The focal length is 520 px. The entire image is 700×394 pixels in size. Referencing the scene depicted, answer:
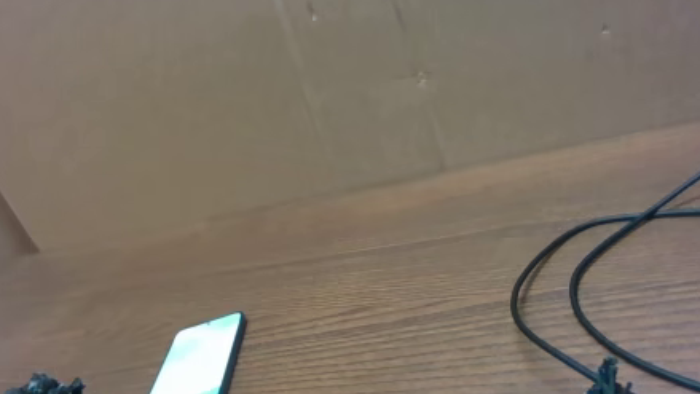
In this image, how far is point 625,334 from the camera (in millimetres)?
324

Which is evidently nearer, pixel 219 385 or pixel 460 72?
pixel 219 385

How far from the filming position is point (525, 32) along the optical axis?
55.1 centimetres

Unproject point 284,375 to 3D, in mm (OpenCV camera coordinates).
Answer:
(-52, 141, 403)

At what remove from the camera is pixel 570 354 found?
0.325m

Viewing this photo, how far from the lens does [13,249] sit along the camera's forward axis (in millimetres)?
1026

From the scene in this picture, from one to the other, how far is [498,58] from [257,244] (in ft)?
1.171

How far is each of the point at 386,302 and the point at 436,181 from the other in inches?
8.92

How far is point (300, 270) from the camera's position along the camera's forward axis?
1.800ft

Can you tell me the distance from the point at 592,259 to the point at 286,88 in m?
0.422

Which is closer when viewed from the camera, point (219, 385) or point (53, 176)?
point (219, 385)

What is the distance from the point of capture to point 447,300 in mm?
418

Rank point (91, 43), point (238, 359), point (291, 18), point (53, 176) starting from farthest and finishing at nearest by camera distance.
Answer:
point (53, 176) → point (91, 43) → point (291, 18) → point (238, 359)

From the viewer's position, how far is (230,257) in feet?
2.113

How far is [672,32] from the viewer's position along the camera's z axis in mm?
510

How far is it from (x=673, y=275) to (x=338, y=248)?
1.023 ft

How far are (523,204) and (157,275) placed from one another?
471mm

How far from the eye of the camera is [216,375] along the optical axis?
1.374 feet

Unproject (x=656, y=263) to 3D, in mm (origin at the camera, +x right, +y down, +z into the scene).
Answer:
(217, 48, 371)

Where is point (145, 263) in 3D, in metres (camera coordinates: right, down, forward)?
(-0.295, 0.097, 0.732)

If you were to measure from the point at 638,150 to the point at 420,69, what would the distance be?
243 millimetres

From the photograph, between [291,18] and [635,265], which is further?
[291,18]

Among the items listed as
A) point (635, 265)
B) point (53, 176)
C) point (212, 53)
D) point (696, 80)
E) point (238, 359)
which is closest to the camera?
point (635, 265)
